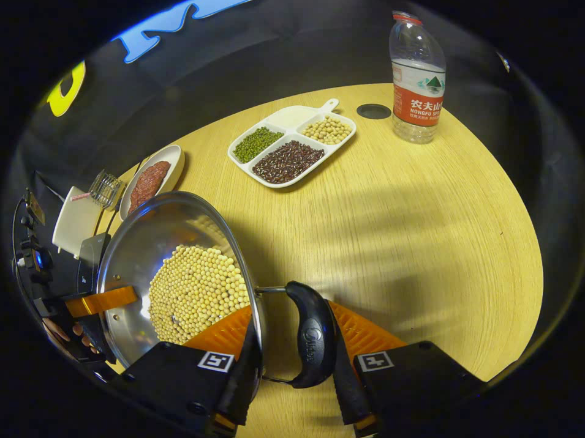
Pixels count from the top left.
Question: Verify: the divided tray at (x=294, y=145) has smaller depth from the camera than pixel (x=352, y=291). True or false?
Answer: false

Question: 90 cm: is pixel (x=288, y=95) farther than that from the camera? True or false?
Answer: false

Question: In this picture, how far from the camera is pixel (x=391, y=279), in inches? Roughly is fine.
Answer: Roughly 6 in from the viewpoint.

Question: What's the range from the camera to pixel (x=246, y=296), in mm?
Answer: Maybe 170 mm.

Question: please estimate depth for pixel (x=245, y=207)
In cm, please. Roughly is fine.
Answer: The camera is 23 cm from pixel (x=245, y=207).

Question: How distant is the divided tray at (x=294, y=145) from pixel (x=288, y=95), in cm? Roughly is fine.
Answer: That's roughly 25 cm.

